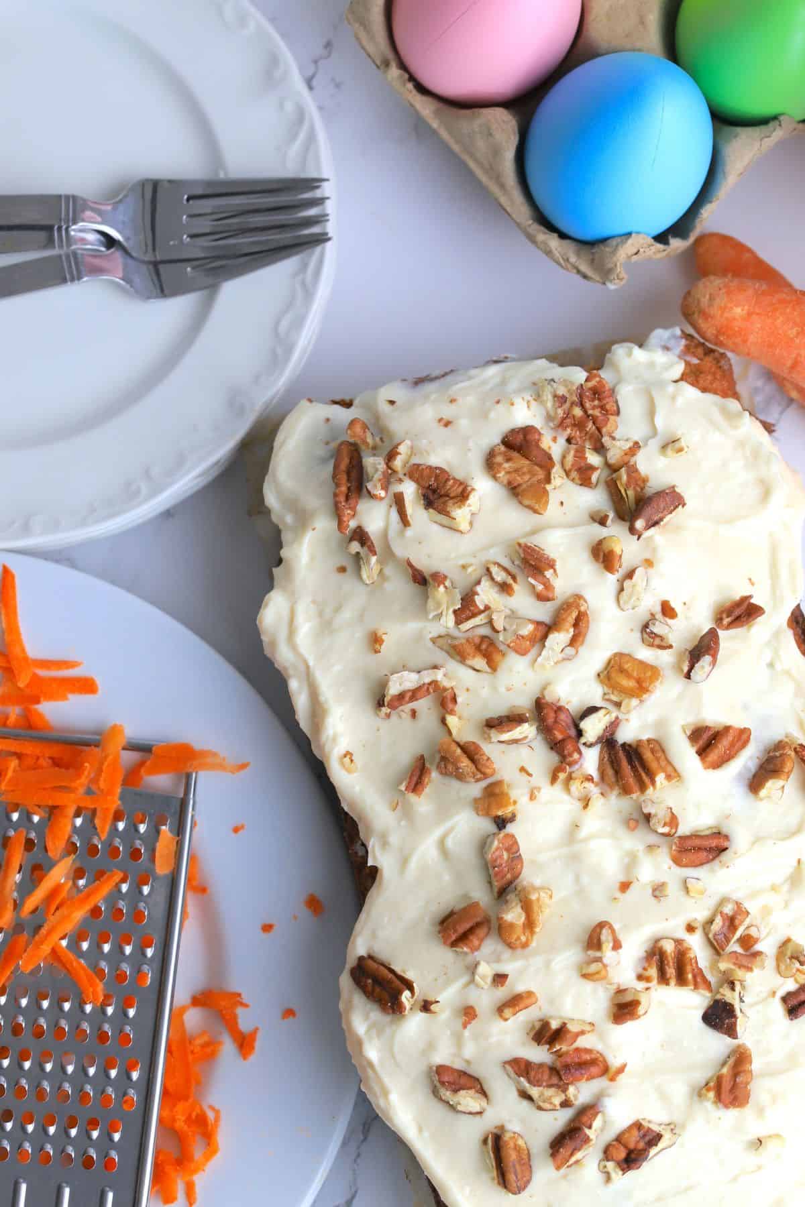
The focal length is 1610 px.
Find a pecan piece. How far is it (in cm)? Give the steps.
Location: (347, 483)
Endpoints: (344, 535), (349, 440)
Size in the image = √((349 - 344)² + (535 - 440)²) = 95 px
Real size ≈ 2.2 cm
Depth = focal length · real size / size in the image = 1610 · 2.2 / 95 = 37.3 cm
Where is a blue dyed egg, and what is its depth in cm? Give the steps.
Location: (619, 147)
Endpoints: (547, 217), (689, 78)
Size in the image = √((689 - 547)² + (217 - 78)²) = 199 px
Real size ≈ 4.9 cm
Depth = focal length · real size / size in the image = 1610 · 4.9 / 199 = 39.6 cm
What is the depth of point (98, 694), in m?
0.414
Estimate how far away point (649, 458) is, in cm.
38.4
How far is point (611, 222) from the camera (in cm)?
39.8
